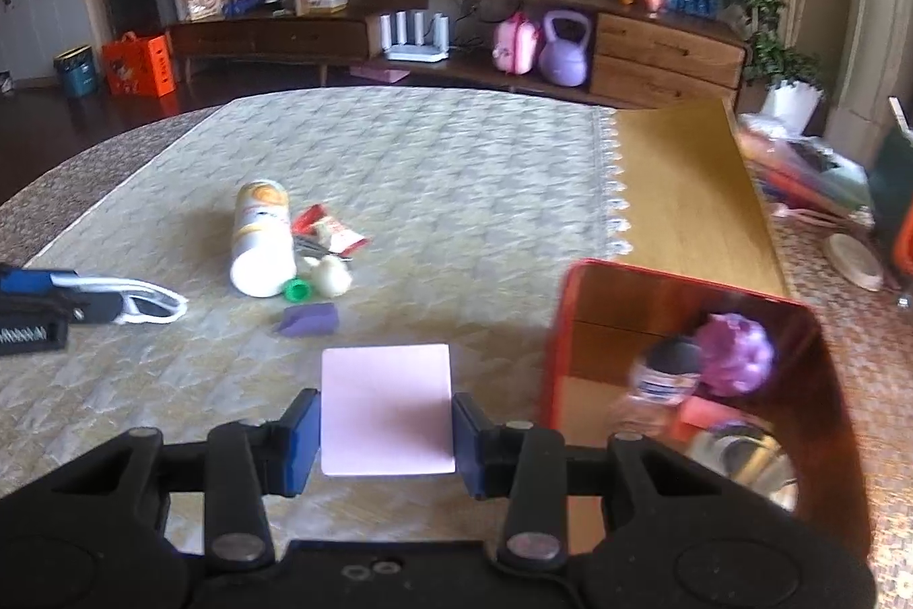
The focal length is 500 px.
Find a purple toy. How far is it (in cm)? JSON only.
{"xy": [736, 353], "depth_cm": 23.4}
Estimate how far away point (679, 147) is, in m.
0.522
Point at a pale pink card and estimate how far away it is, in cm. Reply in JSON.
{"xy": [385, 401], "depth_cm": 13.8}
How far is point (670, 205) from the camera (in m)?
0.439
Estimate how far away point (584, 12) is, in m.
1.405
